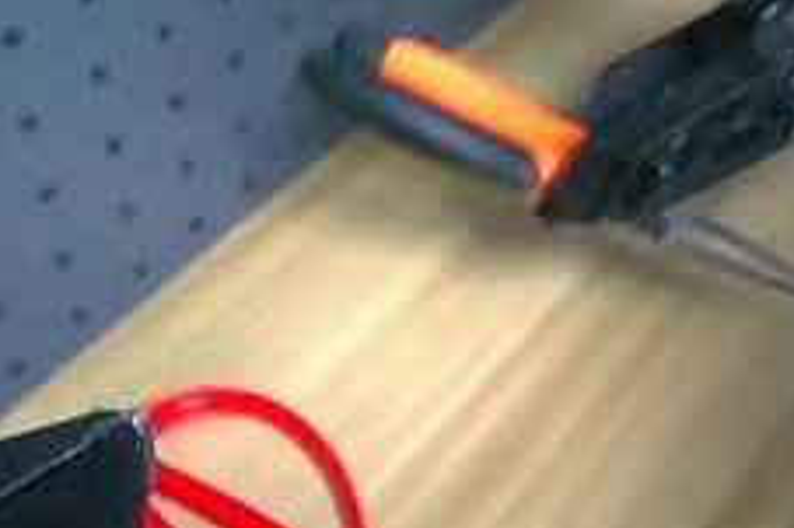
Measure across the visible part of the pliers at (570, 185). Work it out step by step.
True span ≈ 2.7 cm
Edge pixels: (550, 223), (593, 143)
Span in pixels = √((593 - 550)² + (223 - 143)²) = 91 px
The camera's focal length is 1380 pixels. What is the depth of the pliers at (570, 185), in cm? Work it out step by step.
Depth = focal length × true span / span in pixels = 1380 × 2.7 / 91 = 40.9 cm
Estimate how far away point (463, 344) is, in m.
0.396
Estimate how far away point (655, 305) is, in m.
0.413
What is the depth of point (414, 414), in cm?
37.8
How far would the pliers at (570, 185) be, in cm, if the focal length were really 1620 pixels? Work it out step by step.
Depth = focal length × true span / span in pixels = 1620 × 2.7 / 91 = 48.1 cm
